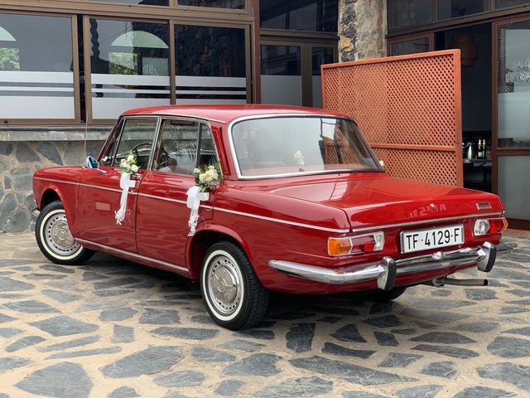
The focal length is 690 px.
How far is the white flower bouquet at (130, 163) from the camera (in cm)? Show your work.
Endpoints: (131, 150), (131, 174)
Actual size ~ 19.4 cm
Size in the image = 174 - 150 = 24 px
Distance from the camera = focal length * actual size / size in the image = 690 * 19.4 / 24 = 557.7 cm
